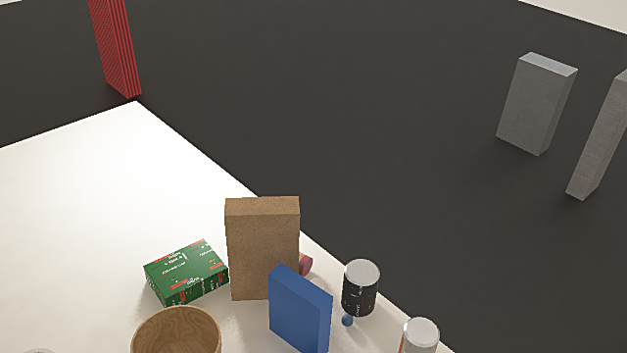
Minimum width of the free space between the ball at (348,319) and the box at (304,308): 65 millimeters
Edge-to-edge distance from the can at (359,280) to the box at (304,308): 98 millimeters
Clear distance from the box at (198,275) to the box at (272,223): 8 millimeters
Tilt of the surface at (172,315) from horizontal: 87°
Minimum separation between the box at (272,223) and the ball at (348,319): 111 millimeters
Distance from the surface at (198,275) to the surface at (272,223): 247 millimeters
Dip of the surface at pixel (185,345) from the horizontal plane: 1°
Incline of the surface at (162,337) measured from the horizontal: 73°
